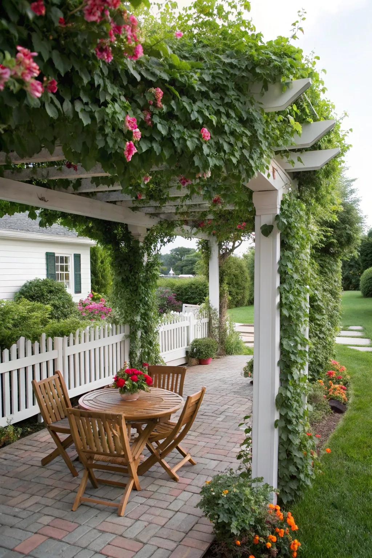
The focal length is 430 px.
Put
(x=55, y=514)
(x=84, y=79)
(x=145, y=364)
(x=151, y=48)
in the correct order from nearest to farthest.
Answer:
(x=84, y=79) < (x=151, y=48) < (x=55, y=514) < (x=145, y=364)

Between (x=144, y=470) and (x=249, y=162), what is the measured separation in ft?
9.74

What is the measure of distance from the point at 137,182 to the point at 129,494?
8.66 feet

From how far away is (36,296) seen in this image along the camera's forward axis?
495 inches

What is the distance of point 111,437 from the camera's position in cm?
346

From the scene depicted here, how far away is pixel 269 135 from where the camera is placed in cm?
302

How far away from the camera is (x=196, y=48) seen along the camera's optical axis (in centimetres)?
258

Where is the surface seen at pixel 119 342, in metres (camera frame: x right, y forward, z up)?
(-1.12, 7.24, -1.06)

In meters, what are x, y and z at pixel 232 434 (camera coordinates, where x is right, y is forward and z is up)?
(0.58, 5.33, -1.92)

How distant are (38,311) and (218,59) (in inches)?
225

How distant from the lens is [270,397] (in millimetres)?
3512

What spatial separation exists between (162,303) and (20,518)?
30.8 feet

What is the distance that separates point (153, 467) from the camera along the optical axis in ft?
14.6

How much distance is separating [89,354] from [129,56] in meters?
5.53

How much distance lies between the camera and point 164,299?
1284cm

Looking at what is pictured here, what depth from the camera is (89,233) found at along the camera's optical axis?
717cm

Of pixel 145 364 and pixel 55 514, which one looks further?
pixel 145 364

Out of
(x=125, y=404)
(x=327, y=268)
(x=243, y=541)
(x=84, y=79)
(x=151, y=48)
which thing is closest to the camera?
(x=84, y=79)

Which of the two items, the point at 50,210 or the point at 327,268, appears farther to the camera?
the point at 327,268

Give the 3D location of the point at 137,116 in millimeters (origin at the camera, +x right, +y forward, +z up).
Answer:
(-231, 2035, 771)

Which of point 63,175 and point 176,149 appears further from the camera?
point 63,175

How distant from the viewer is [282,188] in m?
3.71

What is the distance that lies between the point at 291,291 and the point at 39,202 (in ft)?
10.5
